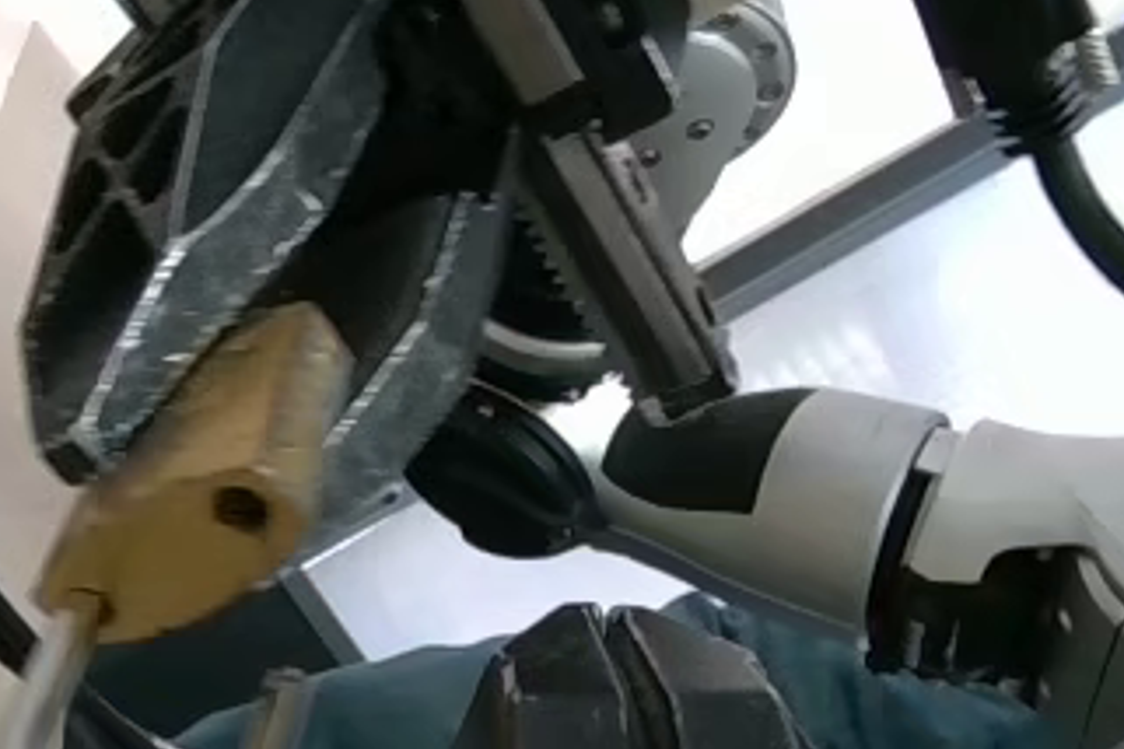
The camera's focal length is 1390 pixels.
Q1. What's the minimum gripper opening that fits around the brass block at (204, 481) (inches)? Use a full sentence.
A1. The true width of the brass block at (204, 481) is 0.6 in.

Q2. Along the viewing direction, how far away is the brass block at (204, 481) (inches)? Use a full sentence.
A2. Measured from the camera, the brass block at (204, 481) is 3.9 in away.

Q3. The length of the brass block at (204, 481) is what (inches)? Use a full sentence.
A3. In the real world, the longest dimension of the brass block at (204, 481) is about 1.2 in.

